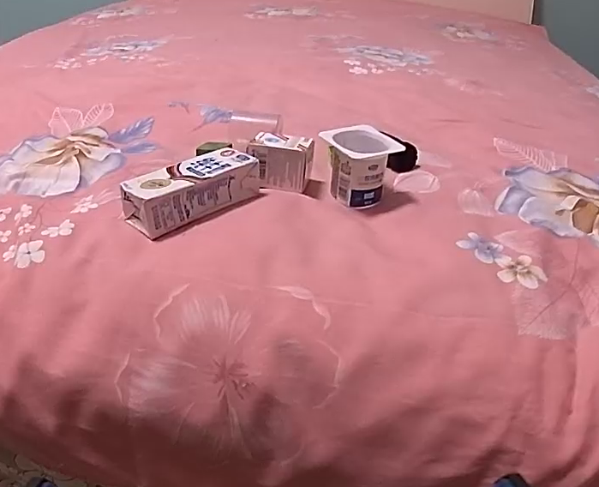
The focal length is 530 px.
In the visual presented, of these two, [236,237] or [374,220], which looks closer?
[236,237]

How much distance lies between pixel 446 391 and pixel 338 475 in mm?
94

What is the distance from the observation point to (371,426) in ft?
1.084

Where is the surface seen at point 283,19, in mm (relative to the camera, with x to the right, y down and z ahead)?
(-41, -685, 1499)

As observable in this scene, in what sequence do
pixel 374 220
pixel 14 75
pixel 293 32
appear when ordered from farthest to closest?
1. pixel 293 32
2. pixel 14 75
3. pixel 374 220

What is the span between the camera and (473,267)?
40.2cm

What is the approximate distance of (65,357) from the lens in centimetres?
34.4

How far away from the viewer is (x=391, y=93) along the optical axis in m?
0.828

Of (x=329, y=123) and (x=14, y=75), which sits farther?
(x=14, y=75)

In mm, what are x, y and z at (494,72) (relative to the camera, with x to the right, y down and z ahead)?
(435, -398, 1089)

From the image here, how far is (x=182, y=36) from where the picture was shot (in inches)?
48.84

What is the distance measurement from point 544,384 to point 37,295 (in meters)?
0.382

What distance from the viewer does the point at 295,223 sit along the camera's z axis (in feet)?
1.450

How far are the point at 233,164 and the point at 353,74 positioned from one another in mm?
545

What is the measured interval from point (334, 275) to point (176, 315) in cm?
11.7

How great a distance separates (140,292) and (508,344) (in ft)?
0.873

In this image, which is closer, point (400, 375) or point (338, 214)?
point (400, 375)

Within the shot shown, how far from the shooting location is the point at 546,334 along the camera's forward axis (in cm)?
35.7

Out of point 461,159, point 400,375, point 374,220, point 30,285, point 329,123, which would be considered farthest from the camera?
point 329,123

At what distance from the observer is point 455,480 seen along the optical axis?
1.070 ft

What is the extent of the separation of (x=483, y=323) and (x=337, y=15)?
1.510 meters

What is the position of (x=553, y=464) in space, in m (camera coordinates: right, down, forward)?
(0.181, 0.146, 0.314)

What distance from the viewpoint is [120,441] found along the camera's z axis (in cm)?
34.7
